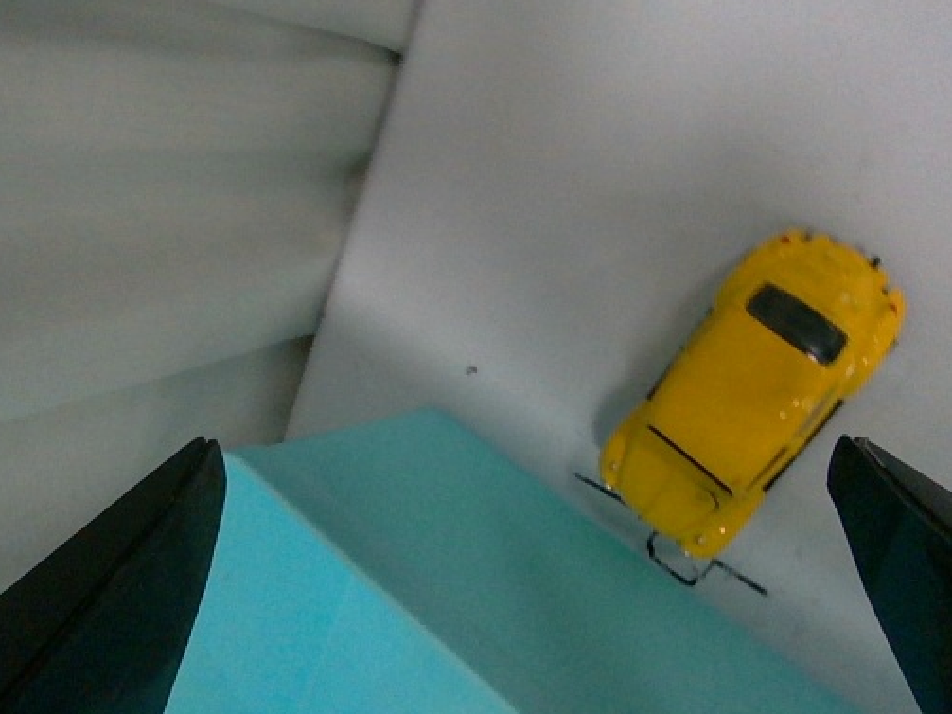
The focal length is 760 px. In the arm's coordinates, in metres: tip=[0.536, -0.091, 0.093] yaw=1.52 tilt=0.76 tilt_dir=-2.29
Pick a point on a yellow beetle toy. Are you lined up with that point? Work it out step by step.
Yellow beetle toy: at (756, 383)
Where the gripper would land if lowered vertically: (754, 337)
Offset right in the image ~ 0.002 m
Offset up in the image ~ -0.012 m
Image right, in the arm's axes = (cos(yaw), sin(yaw)) = (cos(1.52), sin(1.52)) = (0.051, 0.999)
Image up, in the arm's axes = (-sin(yaw), cos(yaw)) = (-0.999, 0.051)
Move = offset right * image right + offset up * image up = 0.002 * (0.051, 0.999) + (-0.012) * (-0.999, 0.051) = (0.012, 0.001) m
Goal = tip + move = (0.536, -0.091) + (0.012, 0.001) = (0.548, -0.090) m
Distance to move = sqrt(0.012**2 + 0.001**2) = 0.012 m
Lined up (within 0.02 m)? 0.012 < 0.02, so yes
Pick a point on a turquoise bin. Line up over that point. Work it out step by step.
Turquoise bin: at (449, 595)
Where the gripper would land if lowered vertically: (754, 337)
Offset right in the image ~ -0.059 m
Offset up in the image ~ -0.068 m
Image right, in the arm's axes = (cos(yaw), sin(yaw)) = (cos(1.52), sin(1.52)) = (0.051, 0.999)
Image up, in the arm's axes = (-sin(yaw), cos(yaw)) = (-0.999, 0.051)
Move = offset right * image right + offset up * image up = -0.059 * (0.051, 0.999) + (-0.068) * (-0.999, 0.051) = (0.065, -0.062) m
Goal = tip + move = (0.536, -0.091) + (0.065, -0.062) = (0.601, -0.153) m
Distance to move = sqrt(0.065**2 + (-0.062)**2) = 0.090 m
Lined up to begin with (within 0.02 m)? 0.090 >= 0.02, so no
